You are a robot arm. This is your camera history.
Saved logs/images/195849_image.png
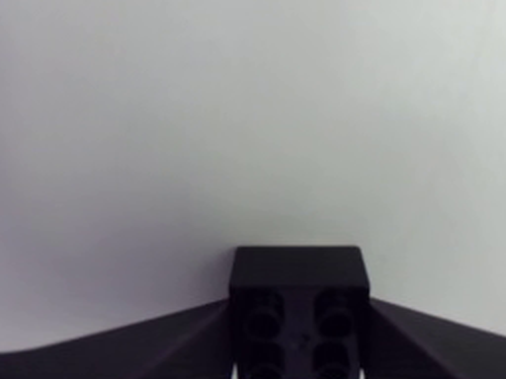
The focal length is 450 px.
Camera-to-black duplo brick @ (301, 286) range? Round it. 4 inches
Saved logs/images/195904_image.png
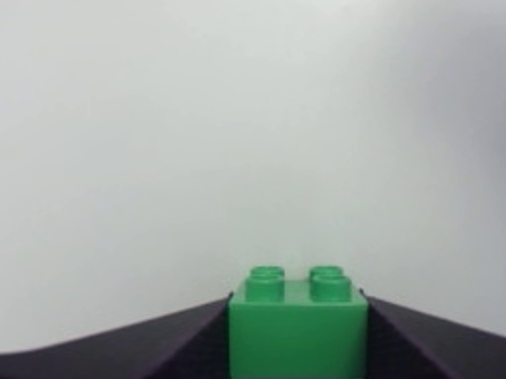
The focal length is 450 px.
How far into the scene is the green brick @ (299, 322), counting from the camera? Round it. 4 inches
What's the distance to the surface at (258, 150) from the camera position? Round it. 5 inches
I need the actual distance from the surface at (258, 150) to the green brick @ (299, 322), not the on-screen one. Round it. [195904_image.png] 2 inches
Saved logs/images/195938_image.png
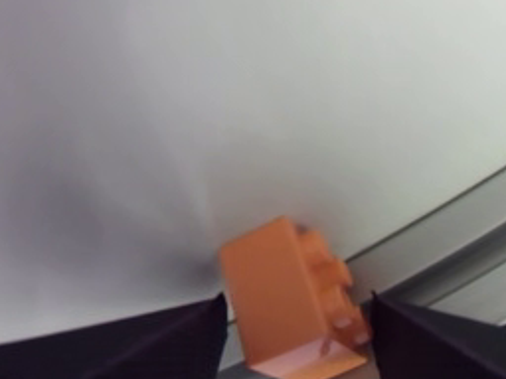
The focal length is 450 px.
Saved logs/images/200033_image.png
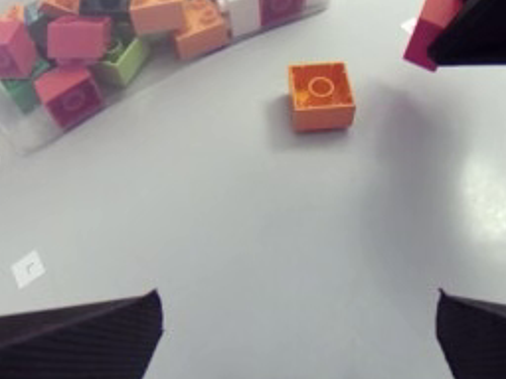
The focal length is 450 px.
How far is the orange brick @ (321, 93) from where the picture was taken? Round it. 9 inches
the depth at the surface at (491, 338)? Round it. 3 inches
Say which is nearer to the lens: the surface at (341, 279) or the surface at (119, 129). the surface at (341, 279)
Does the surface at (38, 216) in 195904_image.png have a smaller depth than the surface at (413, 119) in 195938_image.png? no
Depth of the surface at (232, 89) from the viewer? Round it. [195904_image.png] 5 inches
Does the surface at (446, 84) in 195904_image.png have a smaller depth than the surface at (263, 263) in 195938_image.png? no
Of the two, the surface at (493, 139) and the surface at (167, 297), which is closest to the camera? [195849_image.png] the surface at (493, 139)
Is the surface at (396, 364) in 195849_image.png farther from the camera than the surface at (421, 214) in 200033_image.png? no
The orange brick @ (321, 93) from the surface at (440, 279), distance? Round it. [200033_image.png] 5 inches
